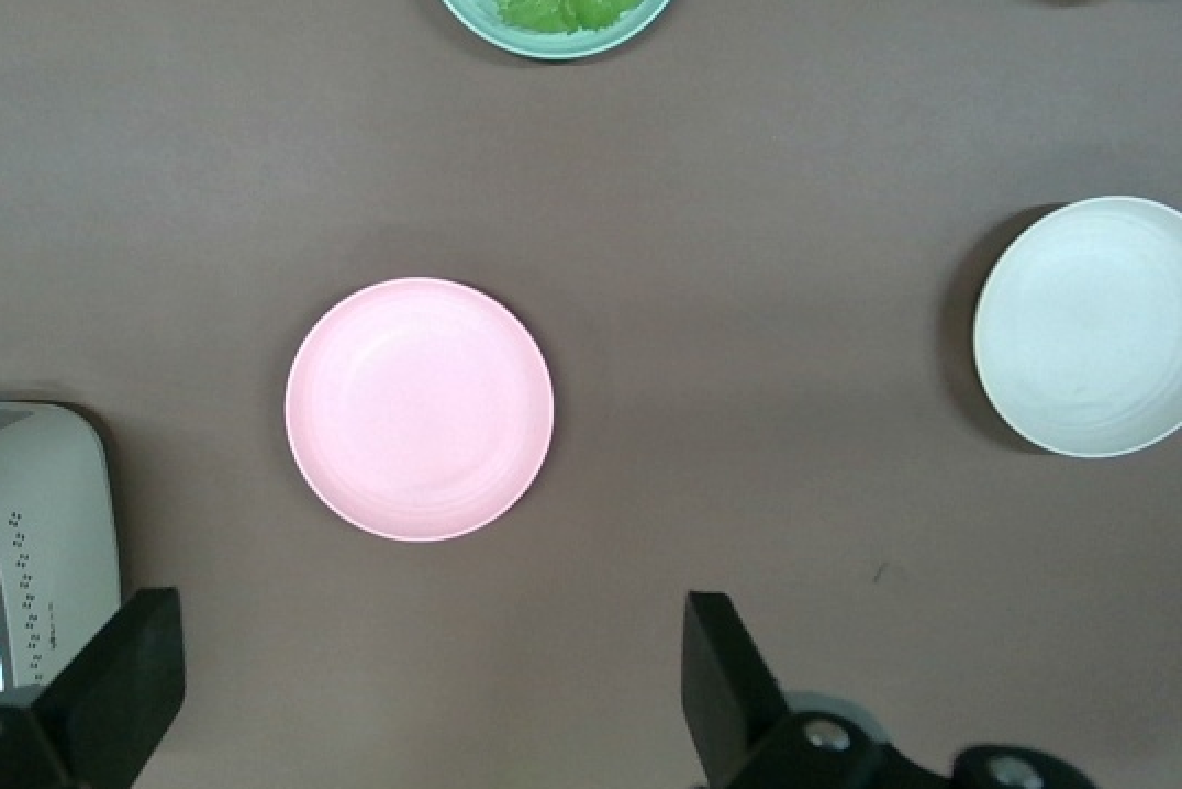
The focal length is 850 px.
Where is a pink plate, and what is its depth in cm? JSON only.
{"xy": [422, 407], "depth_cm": 65.5}
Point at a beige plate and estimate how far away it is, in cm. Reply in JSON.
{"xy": [1088, 326], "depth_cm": 64.4}
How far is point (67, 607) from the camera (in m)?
0.576
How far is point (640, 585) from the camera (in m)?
0.677
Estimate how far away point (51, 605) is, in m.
0.557
